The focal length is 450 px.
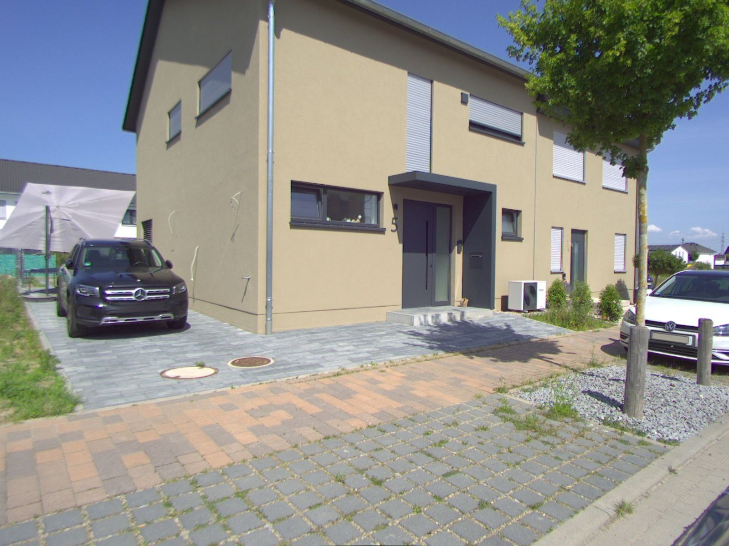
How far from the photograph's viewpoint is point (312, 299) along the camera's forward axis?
873 cm

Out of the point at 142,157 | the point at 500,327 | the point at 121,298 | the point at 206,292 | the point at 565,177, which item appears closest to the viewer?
the point at 121,298

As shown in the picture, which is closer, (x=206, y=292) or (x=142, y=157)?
(x=206, y=292)

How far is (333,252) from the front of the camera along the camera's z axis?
8984 mm

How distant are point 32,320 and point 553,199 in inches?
535

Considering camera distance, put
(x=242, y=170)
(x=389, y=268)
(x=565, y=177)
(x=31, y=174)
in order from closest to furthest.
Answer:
(x=242, y=170)
(x=389, y=268)
(x=565, y=177)
(x=31, y=174)

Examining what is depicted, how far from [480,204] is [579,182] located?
5.67m

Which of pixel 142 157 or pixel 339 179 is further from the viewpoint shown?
pixel 142 157

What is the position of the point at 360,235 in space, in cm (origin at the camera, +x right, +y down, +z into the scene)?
(-7, -74, 937)

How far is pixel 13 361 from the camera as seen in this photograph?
5954mm

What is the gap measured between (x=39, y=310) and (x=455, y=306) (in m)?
9.63

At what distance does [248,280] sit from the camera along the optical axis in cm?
847

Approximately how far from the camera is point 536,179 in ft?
42.6

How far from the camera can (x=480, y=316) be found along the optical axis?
10.3 metres

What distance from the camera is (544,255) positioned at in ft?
43.8

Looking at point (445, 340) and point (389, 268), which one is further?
point (389, 268)

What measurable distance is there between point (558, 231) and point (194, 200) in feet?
34.6

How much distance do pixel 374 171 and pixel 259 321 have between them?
382cm

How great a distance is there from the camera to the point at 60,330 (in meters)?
8.15

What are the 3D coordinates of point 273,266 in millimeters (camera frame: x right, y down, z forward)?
(-1646, -115, 8266)

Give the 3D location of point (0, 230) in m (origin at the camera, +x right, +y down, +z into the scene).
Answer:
(-10.32, -1.17, 13.07)

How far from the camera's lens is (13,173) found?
3715 cm

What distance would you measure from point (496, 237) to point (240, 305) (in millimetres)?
5942
